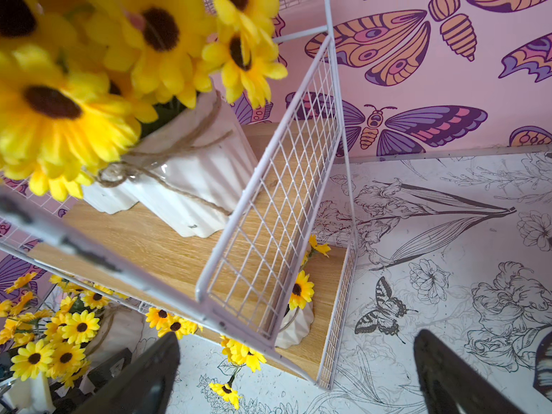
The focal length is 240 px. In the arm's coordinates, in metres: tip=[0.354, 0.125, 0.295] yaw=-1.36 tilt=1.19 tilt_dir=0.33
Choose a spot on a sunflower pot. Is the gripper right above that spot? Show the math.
Sunflower pot: at (298, 320)
Spot straight below the gripper: (362, 403)
Gap right in the picture ≈ -0.062 m
Gap up in the picture ≈ 0.078 m
Picture right, in the arm's axes = (cos(yaw), sin(yaw)) = (cos(-1.36), sin(-1.36)) = (0.209, -0.978)
Picture up, in the arm's axes = (-sin(yaw), cos(yaw)) = (0.978, 0.209)
Move = gap right * picture right + gap up * picture up = -0.062 * (0.209, -0.978) + 0.078 * (0.978, 0.209) = (0.063, 0.077) m
New position = tip + move = (0.354, 0.125) + (0.063, 0.077) = (0.417, 0.202) m
Length of the move = sqrt(0.063^2 + 0.077^2) = 0.099 m
Lined up (within 0.02 m)? 0.099 >= 0.02, so no
